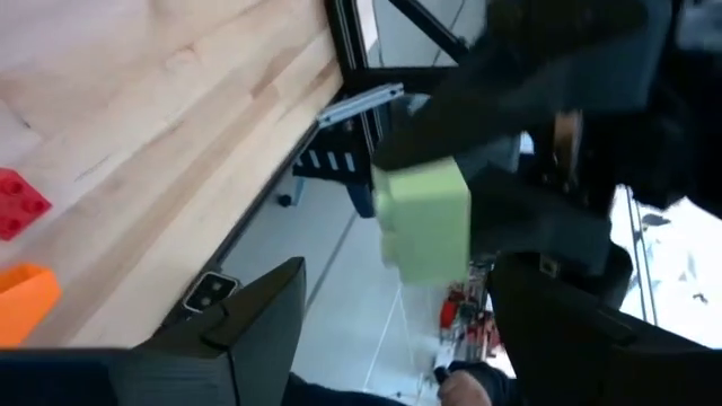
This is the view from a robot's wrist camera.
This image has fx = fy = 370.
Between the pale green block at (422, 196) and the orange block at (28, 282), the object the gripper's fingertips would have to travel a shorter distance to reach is the pale green block.
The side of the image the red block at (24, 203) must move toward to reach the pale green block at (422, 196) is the right.
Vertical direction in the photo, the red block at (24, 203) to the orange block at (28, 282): down.
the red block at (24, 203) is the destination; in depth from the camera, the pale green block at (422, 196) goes farther
